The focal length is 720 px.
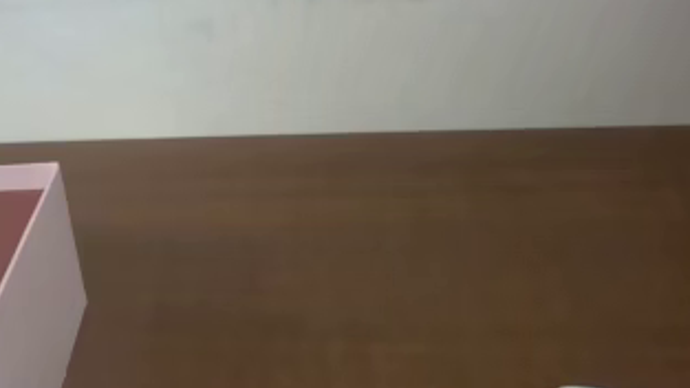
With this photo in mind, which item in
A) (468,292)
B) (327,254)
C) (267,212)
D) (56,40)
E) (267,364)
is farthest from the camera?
(56,40)

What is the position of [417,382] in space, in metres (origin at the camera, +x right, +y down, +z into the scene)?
(0.034, 0.092, 0.361)

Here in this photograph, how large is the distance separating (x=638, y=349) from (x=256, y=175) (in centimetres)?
29.0

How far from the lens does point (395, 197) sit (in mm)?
532

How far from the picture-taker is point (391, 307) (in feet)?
1.359

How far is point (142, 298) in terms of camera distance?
41.4 centimetres

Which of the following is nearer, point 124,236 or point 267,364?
point 267,364

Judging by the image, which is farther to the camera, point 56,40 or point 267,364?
point 56,40

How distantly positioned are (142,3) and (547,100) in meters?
0.346

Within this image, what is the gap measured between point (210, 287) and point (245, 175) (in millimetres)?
155

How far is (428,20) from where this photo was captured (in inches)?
23.60

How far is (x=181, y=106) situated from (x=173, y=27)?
7.1 cm

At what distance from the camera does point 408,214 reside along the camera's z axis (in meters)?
0.509

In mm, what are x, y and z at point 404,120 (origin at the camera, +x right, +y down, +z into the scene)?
(48, -63, 639)

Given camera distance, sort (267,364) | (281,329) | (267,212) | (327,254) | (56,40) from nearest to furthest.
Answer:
1. (267,364)
2. (281,329)
3. (327,254)
4. (267,212)
5. (56,40)

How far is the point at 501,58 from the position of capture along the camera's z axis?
2.027 ft

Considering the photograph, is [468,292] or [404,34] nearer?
[468,292]

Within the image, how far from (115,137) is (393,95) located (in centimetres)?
24.8

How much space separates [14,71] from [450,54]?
1.228 feet

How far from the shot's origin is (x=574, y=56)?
621mm

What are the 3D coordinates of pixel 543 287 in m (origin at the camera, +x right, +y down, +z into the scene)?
(0.110, 0.054, 0.438)

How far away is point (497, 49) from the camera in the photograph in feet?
2.015

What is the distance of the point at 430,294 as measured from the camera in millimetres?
427
